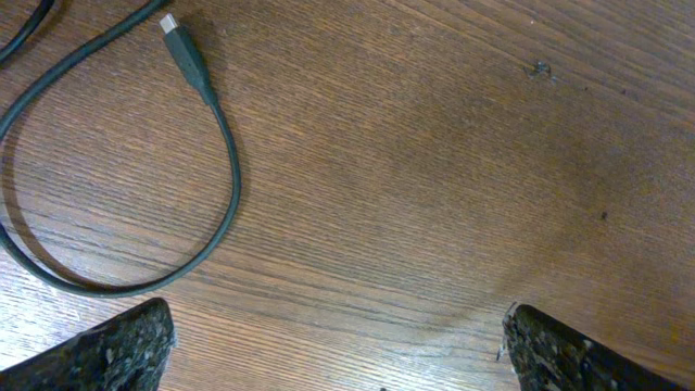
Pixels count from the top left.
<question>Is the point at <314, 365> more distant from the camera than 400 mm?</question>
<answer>no</answer>
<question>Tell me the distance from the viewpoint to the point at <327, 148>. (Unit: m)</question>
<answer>0.18 m</answer>
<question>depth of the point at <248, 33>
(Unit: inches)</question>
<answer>7 in</answer>
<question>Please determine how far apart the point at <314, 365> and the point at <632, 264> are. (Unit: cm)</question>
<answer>19 cm</answer>
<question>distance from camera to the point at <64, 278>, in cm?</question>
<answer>17 cm</answer>
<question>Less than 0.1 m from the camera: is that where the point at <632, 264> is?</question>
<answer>no</answer>
